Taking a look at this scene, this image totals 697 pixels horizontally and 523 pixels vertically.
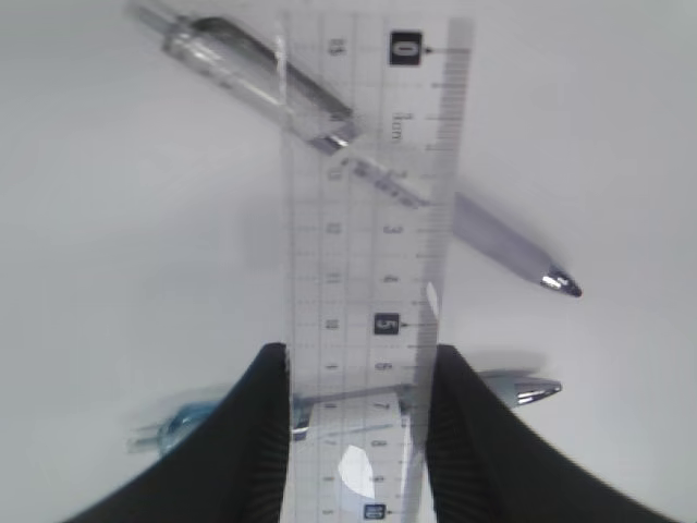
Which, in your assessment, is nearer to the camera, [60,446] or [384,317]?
[384,317]

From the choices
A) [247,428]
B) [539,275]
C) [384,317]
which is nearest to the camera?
[247,428]

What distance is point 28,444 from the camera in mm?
187

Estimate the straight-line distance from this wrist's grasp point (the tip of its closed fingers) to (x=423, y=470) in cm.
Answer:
2.5

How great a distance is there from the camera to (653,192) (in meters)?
0.160

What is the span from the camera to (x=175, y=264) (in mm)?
163

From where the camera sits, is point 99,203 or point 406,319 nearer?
point 406,319

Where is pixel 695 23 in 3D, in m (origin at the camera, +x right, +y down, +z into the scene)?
(0.091, -0.058, 0.142)

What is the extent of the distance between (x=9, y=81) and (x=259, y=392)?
0.364 ft

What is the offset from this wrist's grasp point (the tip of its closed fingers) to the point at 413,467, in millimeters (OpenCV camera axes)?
(12, 19, 1)

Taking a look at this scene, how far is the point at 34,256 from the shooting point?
161 mm

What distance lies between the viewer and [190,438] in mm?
81

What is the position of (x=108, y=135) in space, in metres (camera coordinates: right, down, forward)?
(-0.066, -0.030, 0.148)

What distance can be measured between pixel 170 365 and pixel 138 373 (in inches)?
0.43

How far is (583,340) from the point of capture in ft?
0.587

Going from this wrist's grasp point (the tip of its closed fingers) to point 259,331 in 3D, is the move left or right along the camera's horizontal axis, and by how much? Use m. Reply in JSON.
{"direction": "left", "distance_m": 0.031}

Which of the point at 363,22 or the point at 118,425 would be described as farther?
the point at 118,425

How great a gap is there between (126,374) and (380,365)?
0.105 metres

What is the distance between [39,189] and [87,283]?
0.102 feet

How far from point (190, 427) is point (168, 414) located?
0.033 feet

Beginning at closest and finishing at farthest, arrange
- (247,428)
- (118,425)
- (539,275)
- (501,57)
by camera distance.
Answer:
(247,428), (501,57), (539,275), (118,425)

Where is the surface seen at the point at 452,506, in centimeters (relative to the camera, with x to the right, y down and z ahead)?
(1.9, 4.8, 9.9)

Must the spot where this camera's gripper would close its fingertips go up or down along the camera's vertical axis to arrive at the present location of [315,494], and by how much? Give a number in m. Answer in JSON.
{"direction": "down", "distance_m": 0.026}

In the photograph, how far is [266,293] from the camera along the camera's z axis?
0.168 m

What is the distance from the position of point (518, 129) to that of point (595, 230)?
41 millimetres

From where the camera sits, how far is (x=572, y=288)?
0.548 feet

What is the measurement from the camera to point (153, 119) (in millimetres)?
147
